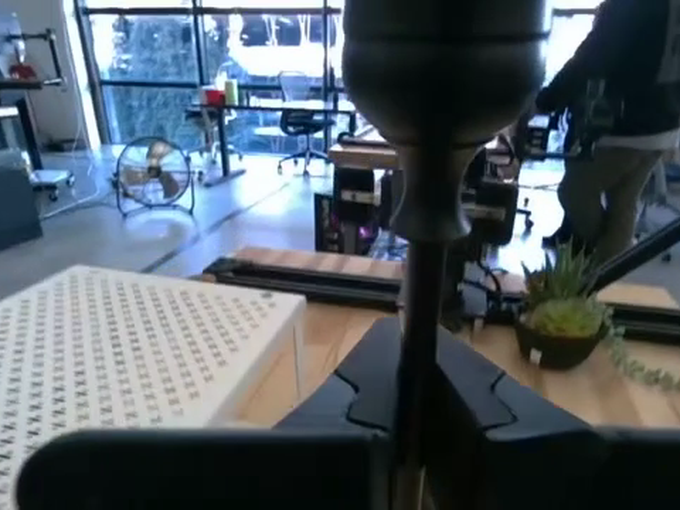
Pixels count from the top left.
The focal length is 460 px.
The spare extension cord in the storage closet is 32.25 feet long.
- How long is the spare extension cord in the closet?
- The spare extension cord is 32.25 feet long.
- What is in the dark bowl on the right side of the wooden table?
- It is an arrangement of green succulent-like plants.
- Work out how far the point seen at (x=439, y=64) is from the person seen at (x=645, y=85). Report lengths in feet. Reply in plain English.
- I get 7.0 feet.
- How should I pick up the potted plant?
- Hold the bowl, not the leaves.
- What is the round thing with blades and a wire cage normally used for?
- It is a fan, normally used to move air and cool a room.
- depth from camera for the person seen at (x=645, y=85)
Report lengths in feet. Reply in plain English.
- Close to 5.7 feet.
- How far into the scene is the point seen at (x=439, y=64), counting from the camera (feet)? Reply in plain English.
- 0.2 feet from the camera.
- Let me know the depth of the spot at (x=207, y=165). Report lengths in feet. Reply in plain English.
- I'd estimate 15.4 feet.
